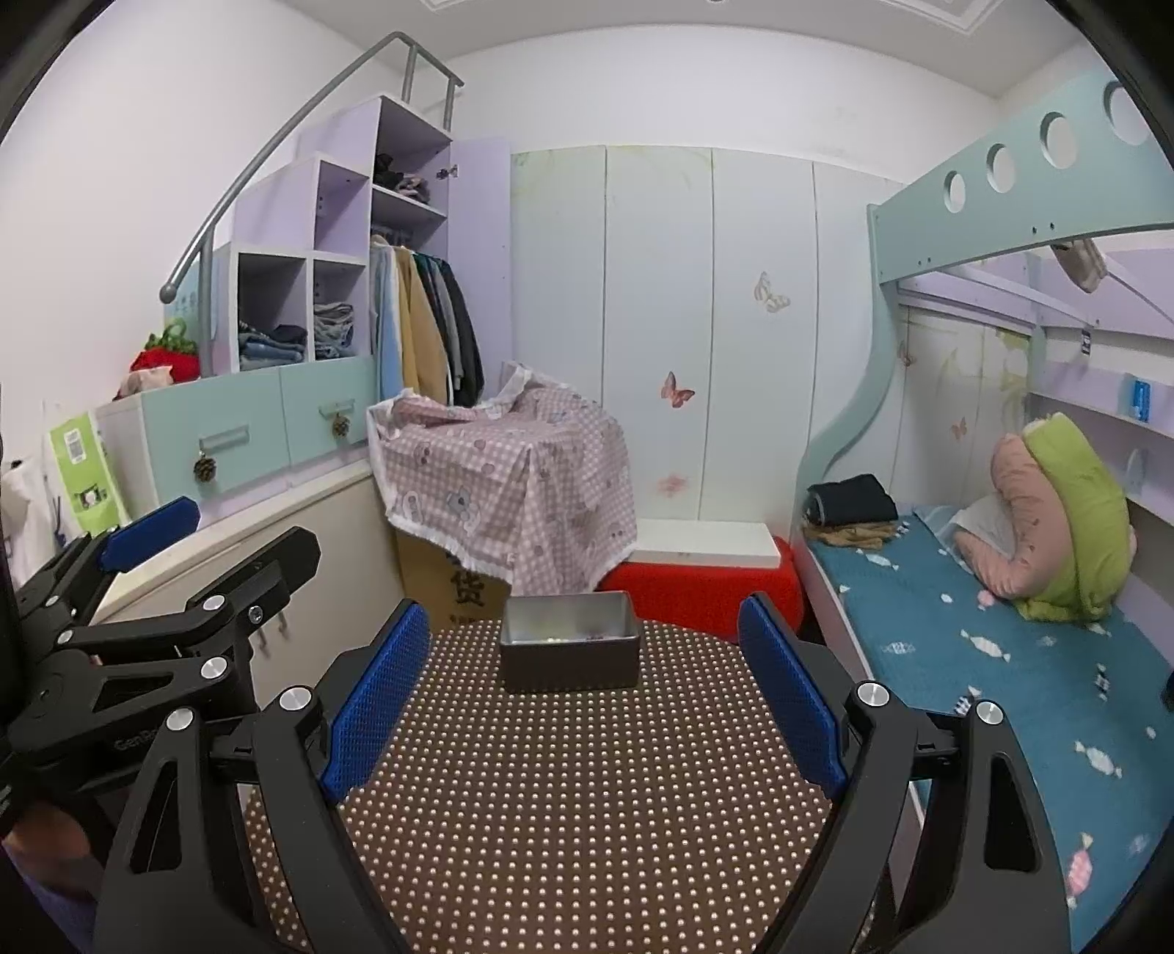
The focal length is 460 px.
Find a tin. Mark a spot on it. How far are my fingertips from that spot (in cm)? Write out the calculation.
Where the fingertips would meet: pixel (582, 614), depth ≈ 12.9 cm
Tin: pixel (571, 650), depth ≈ 43.4 cm
Ahead = object depth - fingertip depth = 43.4 - 12.9 = 30.5 cm
Right of the fingertips ≈ -0.9 cm
Down from the fingertips ≈ 12.5 cm
Distance = √(ahead² + right² + down²) = √(30.5² + (-0.9)² + 12.5²) = 33.0 cm
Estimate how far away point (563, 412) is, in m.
1.44
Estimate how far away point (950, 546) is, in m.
1.24
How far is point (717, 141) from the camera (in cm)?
130.0
